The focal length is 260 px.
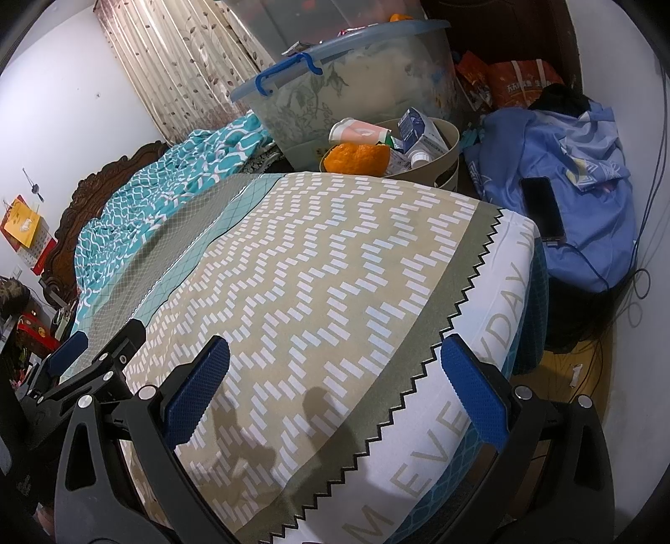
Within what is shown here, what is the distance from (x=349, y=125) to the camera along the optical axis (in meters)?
0.365

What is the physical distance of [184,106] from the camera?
1.457 metres

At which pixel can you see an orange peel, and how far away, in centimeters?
(356, 159), 28.1 centimeters

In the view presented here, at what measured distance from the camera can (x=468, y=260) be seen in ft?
0.499

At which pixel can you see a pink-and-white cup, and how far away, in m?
(360, 132), 0.357 m

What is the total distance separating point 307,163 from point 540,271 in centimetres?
57.6

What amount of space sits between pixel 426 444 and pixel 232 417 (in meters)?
0.123

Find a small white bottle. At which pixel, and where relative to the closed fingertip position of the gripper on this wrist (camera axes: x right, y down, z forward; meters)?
(421, 158), offset (0.110, -0.176, 0.161)

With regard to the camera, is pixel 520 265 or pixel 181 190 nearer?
pixel 520 265

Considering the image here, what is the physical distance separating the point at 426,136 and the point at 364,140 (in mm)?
108

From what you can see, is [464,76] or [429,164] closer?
[429,164]

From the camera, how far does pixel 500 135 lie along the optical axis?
488 mm

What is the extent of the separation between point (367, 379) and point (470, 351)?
0.203ft

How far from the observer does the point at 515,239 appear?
0.477 feet

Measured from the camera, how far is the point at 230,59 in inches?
39.90

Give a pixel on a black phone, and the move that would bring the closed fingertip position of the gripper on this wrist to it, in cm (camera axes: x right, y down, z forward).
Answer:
(542, 209), offset (41.9, -15.5, 25.1)

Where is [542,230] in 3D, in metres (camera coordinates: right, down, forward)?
(0.396, -0.074, 0.367)

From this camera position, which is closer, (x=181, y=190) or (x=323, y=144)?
(x=323, y=144)

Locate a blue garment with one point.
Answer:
[557,168]

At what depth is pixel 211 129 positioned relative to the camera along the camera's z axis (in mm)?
1564

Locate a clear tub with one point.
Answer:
(356,84)

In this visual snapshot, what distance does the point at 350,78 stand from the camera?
0.366 m

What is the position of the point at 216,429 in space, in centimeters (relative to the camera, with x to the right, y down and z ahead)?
(-8.1, 11.2, 14.0)
